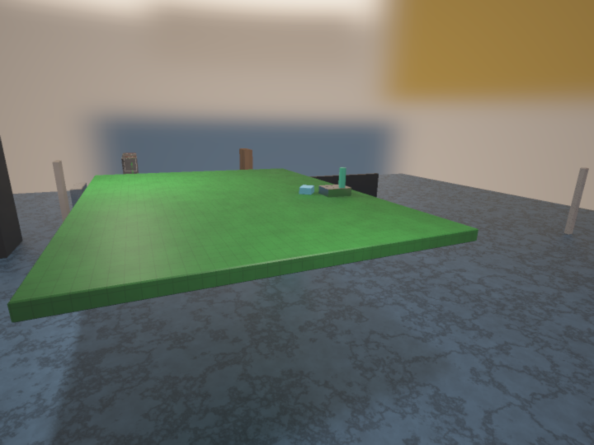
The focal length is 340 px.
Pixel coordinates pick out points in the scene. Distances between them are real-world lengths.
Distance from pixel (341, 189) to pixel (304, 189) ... 12.1 cm
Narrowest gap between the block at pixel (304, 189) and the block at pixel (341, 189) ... 1.8 cm
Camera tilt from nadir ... 74 deg
